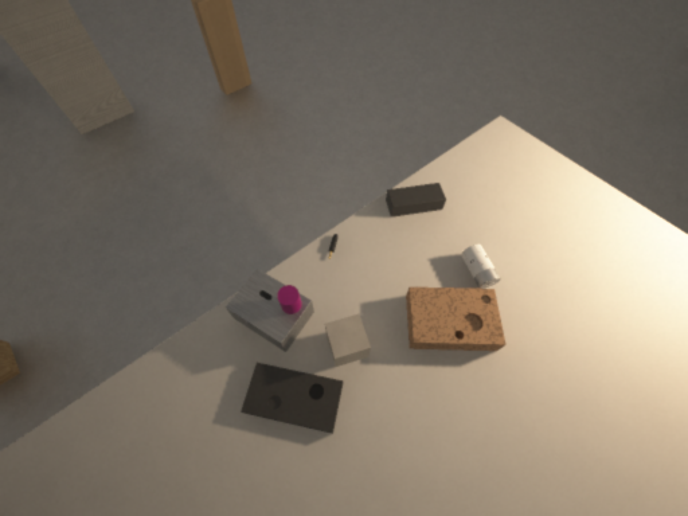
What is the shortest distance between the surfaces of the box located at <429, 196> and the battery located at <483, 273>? 9.6 centimetres.
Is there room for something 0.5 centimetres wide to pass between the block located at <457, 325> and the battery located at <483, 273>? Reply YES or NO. YES.
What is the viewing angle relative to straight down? 30°.
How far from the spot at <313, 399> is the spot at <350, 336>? 9.1 centimetres.
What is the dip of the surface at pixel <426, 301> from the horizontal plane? 0°.
